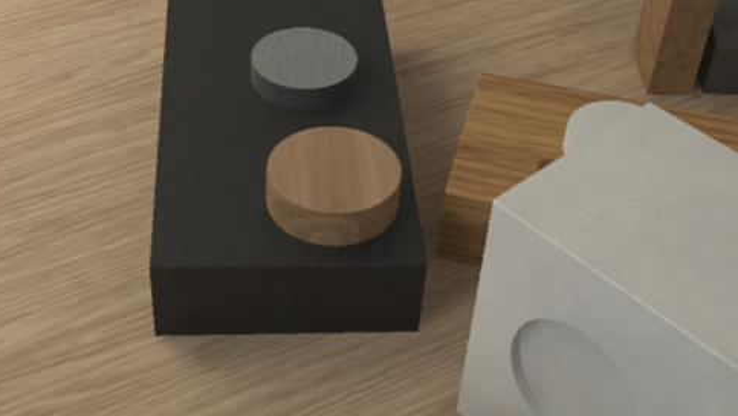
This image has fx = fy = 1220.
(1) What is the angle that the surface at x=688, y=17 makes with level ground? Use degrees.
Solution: 90 deg
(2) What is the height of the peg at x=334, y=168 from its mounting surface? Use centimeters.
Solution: 1.5 centimeters
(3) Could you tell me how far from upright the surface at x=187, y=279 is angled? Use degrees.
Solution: 0 deg
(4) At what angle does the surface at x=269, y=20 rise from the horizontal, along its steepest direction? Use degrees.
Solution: 0 deg
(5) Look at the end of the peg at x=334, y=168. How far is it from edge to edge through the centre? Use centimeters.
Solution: 4.6 centimeters
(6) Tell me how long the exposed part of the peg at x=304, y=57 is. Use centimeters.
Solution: 1.0 centimeters
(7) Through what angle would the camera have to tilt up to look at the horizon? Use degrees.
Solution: 42 deg
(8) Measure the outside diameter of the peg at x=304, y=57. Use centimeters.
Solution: 4.2 centimeters
